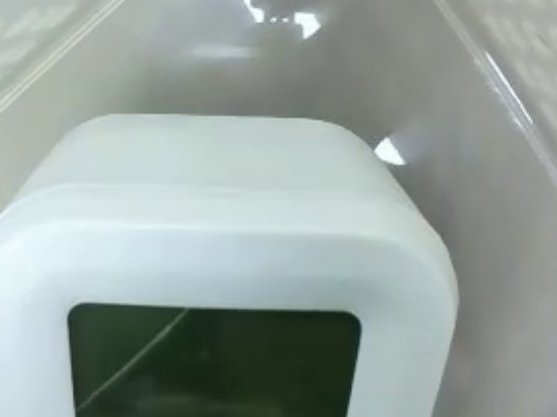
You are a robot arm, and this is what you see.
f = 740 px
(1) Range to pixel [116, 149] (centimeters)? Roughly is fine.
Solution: ~10 cm
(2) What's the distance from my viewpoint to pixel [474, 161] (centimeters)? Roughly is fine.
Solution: ~18 cm
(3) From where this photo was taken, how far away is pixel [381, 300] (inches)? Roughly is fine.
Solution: ~4 in
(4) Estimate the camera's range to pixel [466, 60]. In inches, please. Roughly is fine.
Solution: ~7 in
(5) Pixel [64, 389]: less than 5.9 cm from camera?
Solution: no
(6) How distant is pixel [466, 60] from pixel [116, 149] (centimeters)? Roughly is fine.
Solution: ~10 cm
